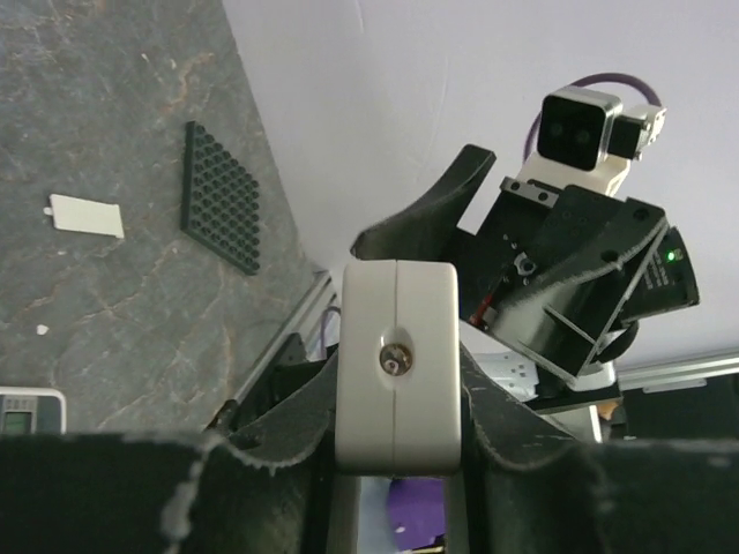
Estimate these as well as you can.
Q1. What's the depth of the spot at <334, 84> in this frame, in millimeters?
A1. about 747 mm

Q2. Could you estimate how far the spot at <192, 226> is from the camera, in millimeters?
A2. about 489 mm

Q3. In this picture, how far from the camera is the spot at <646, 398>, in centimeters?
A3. about 96 cm

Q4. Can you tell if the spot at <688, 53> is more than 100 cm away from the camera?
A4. no

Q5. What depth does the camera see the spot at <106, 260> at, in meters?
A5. about 0.39 m

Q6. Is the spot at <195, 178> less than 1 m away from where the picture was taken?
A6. yes

